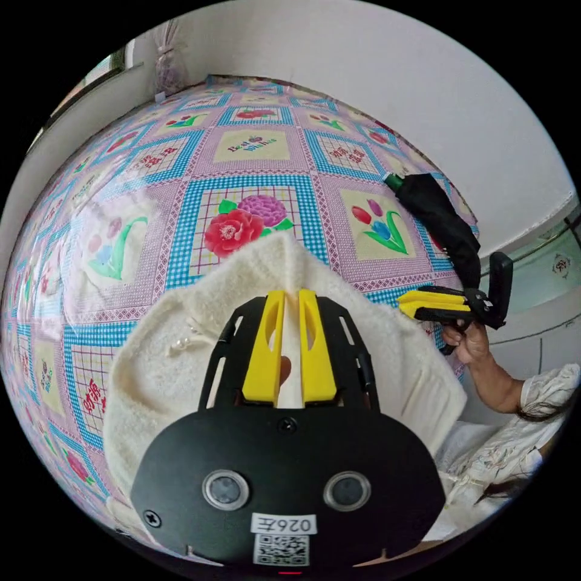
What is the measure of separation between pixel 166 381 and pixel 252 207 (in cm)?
25.1

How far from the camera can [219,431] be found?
0.042 m

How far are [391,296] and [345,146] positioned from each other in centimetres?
40.8

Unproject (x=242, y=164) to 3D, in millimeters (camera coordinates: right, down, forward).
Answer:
(-93, -240, 248)

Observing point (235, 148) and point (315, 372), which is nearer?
point (315, 372)

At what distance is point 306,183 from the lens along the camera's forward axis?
261 mm

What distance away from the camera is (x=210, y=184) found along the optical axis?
22.5cm

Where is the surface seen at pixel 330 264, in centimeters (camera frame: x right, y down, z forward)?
(5.1, -4.3, 23.0)

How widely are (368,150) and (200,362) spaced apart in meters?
0.616

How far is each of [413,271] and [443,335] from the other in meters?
0.141

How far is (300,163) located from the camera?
27.4cm

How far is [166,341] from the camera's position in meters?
0.152

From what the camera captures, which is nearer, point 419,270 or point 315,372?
point 315,372

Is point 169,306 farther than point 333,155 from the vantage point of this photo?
No

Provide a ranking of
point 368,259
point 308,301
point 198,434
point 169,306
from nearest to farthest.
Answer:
point 198,434
point 308,301
point 169,306
point 368,259

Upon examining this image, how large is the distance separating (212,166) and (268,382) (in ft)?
1.148

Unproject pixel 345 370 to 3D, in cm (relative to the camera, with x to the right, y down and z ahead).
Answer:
(2.3, 3.4, 7.1)

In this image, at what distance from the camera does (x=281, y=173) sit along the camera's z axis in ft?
0.845

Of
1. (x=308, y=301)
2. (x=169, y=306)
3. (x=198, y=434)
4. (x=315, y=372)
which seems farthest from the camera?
(x=169, y=306)

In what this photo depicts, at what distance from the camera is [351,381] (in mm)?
66

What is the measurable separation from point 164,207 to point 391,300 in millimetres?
386

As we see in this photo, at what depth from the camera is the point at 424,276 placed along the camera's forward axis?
0.273 metres

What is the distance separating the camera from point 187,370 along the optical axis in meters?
0.149
